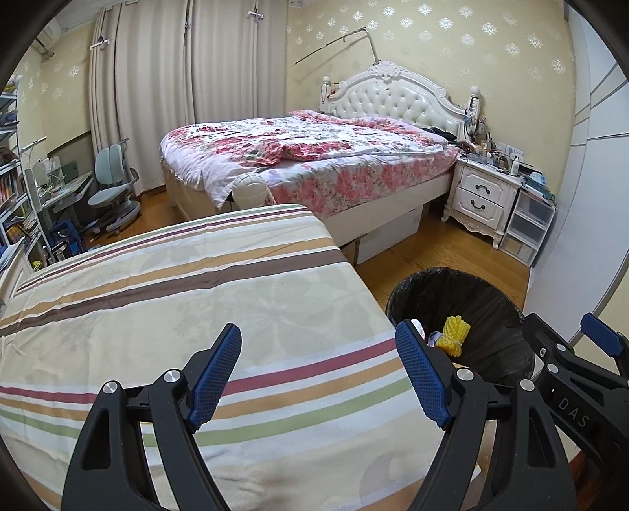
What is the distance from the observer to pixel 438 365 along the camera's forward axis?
0.254 ft

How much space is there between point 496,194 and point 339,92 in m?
2.078

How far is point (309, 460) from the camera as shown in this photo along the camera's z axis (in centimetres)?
12.7

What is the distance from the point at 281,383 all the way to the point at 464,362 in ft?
1.182

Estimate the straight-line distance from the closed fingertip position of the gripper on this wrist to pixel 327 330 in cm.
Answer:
9.7

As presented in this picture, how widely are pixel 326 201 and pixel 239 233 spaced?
520 mm

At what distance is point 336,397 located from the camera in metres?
0.169

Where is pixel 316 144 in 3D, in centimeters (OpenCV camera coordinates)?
(-0.4, -46.7, 85.5)

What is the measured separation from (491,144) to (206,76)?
2980 mm

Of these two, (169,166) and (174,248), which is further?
(169,166)

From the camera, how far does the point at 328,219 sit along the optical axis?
2.881ft

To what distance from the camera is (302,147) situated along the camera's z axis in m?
0.804

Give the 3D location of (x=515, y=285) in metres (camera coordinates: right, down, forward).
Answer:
(1.273, 0.134, 1.164)

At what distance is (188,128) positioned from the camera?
1528 mm

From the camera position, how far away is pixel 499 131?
53.46 inches

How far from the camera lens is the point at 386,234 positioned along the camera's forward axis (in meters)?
1.331

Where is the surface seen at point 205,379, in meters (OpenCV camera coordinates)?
(-0.040, 0.041, 0.072)

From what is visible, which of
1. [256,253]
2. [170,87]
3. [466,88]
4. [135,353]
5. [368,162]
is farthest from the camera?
[170,87]

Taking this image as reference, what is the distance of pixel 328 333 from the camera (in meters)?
0.220

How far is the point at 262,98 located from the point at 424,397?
3.382 meters

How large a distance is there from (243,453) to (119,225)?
233.6 cm

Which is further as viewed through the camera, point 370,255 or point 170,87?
point 170,87

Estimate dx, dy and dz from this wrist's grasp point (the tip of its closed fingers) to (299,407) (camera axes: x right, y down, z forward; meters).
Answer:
(-0.013, 0.074, 0.031)

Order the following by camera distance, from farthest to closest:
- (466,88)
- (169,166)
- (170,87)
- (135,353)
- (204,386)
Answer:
(170,87) → (466,88) → (169,166) → (135,353) → (204,386)

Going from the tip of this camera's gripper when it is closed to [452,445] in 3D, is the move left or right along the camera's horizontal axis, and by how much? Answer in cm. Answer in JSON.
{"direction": "right", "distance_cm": 3.5}

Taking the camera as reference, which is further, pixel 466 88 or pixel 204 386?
pixel 466 88

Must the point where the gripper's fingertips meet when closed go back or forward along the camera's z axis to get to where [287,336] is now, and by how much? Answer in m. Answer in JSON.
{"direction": "forward", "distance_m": 0.084}
